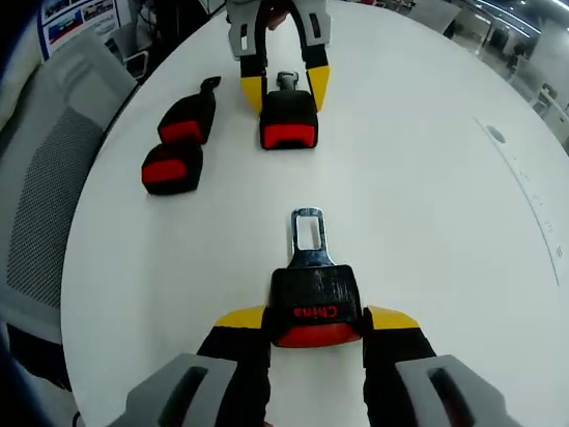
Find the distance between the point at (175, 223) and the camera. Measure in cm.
16.1 cm.
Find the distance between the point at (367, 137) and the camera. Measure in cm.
20.5 cm.
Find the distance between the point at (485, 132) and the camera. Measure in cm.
22.6 cm.
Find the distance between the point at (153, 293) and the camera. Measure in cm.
13.3 cm.
